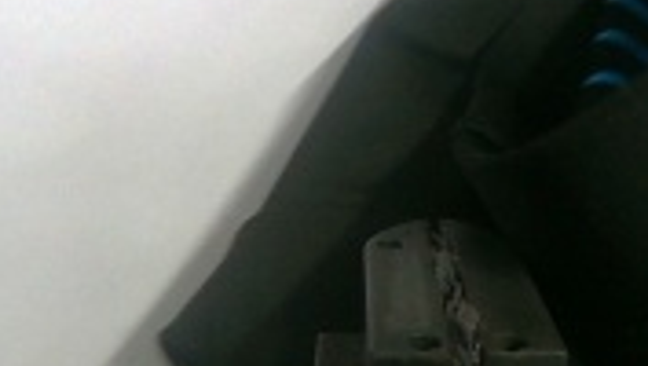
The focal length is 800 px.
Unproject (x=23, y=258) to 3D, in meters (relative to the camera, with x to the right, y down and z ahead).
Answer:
(-0.050, 0.013, 0.134)

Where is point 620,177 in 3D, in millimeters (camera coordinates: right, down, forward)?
(35, -1, 92)

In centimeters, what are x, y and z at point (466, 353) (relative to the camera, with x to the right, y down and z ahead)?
(1.5, 1.8, 8.0)

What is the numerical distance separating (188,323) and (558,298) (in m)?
0.05

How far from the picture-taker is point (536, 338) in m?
0.08

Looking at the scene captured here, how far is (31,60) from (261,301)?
0.08m

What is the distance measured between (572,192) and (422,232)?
2.4 centimetres

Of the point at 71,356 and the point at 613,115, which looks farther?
the point at 71,356

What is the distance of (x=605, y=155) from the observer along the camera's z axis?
9.2cm

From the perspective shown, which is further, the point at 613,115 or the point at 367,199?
the point at 367,199

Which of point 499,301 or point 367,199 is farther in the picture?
point 367,199

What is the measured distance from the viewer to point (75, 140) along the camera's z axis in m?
0.15

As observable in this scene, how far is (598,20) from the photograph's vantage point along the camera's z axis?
0.16 m

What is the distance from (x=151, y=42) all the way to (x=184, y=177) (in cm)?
3.1

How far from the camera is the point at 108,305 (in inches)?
5.21

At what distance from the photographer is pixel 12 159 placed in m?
0.14

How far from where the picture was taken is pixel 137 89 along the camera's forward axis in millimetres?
156

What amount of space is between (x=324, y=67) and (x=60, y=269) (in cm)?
6.7

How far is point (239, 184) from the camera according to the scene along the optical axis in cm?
14.9

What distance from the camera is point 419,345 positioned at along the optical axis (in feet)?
0.27

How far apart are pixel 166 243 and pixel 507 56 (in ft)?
0.23
